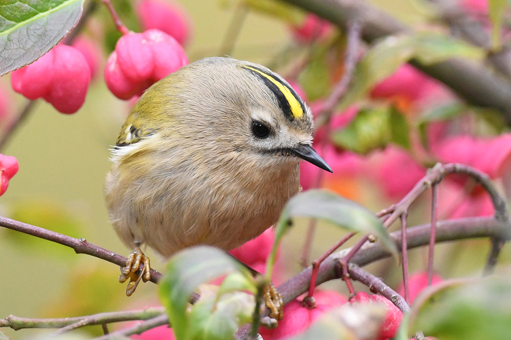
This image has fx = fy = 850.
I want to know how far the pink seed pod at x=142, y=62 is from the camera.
It's 0.163 m away.

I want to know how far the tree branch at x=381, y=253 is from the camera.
It's 0.161 m away.

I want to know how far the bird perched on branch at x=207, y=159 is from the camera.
It's 0.176 m away.

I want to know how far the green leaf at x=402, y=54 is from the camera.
It's 0.192 m away.

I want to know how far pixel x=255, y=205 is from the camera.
It's 0.177 m away.

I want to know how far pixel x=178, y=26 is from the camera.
It's 0.218 m away.

